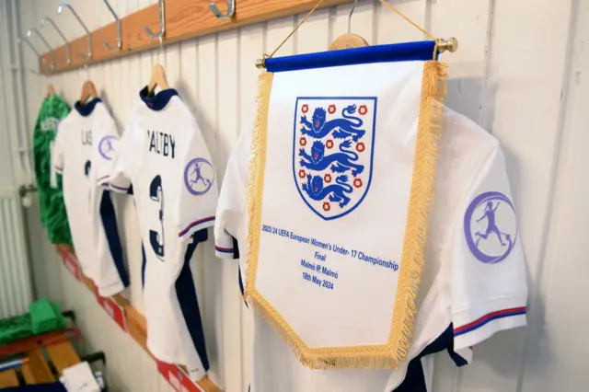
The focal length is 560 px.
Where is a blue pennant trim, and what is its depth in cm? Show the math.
Pixel: (354, 57)
Edges: (266, 64), (433, 46)
Apparent span = √((433 − 266)² + (64 − 46)²) = 168 px
True span ≈ 22.6 cm
Depth = focal length × true span ÷ apparent span = 560 × 22.6 ÷ 168 = 75.3 cm
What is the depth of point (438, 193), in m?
0.736
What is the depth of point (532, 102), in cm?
69.0
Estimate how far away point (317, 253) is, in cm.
81.2
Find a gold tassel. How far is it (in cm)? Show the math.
Pixel: (420, 207)
Edges: (395, 367), (436, 63)
Apparent span = √((436 − 395)² + (367 − 63)²) = 307 px
True span ≈ 39.0 cm
Depth = focal length × true span ÷ apparent span = 560 × 39.0 ÷ 307 = 71.1 cm
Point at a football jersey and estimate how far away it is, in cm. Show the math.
Pixel: (168, 220)
Edges: (157, 93), (193, 377)
Apparent span = √((193 − 157)² + (377 − 93)²) = 286 px
True span ≈ 63.0 cm
Depth = focal length × true span ÷ apparent span = 560 × 63.0 ÷ 286 = 123.4 cm
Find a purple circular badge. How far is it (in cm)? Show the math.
Pixel: (490, 227)
Edges: (490, 263), (491, 191)
Apparent span = √((491 − 490)² + (263 − 191)²) = 72 px
True span ≈ 8.8 cm
Depth = focal length × true span ÷ apparent span = 560 × 8.8 ÷ 72 = 68.4 cm
